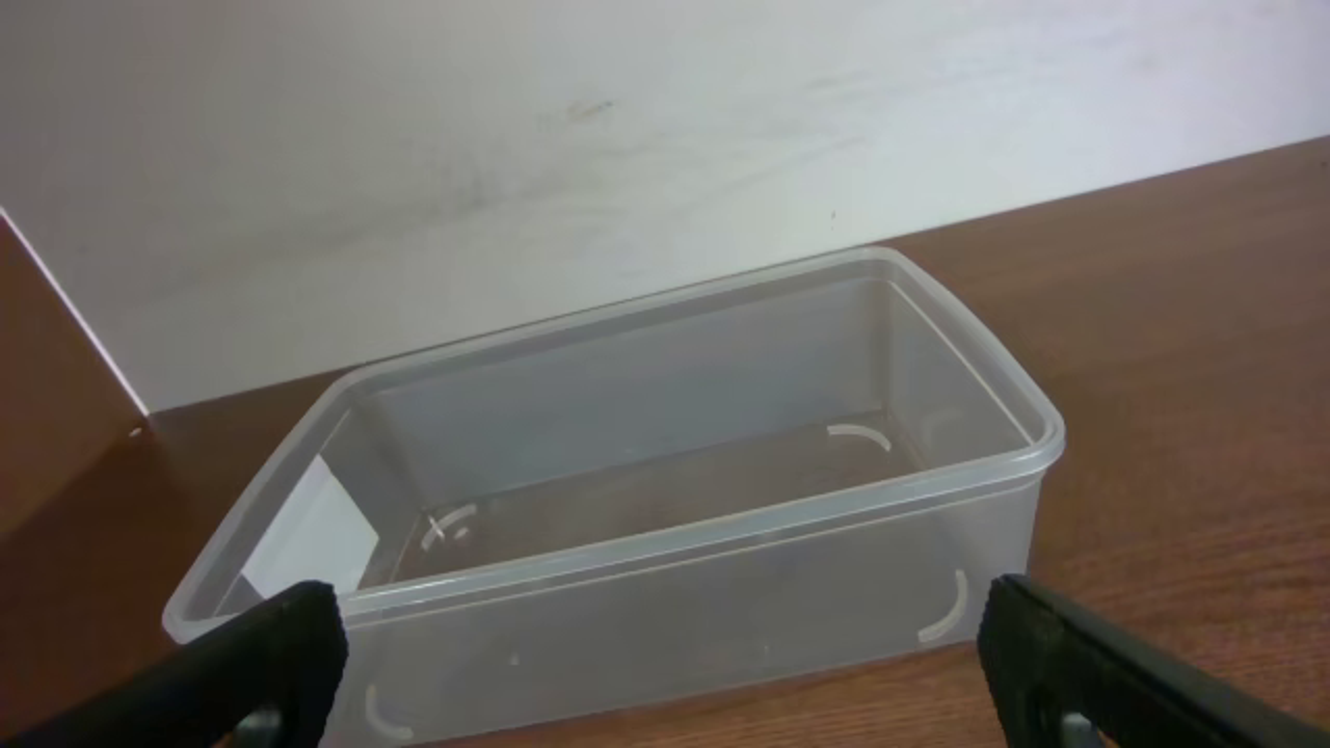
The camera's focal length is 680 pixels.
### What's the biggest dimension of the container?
Roughly 30.7 cm at its longest.

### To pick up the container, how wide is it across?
Something like 19.4 cm.

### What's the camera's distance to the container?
Estimated at 37.8 cm.

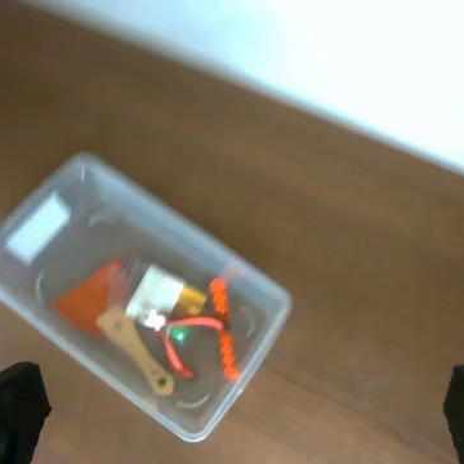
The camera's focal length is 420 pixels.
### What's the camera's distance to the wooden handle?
Estimated at 52.1 cm.

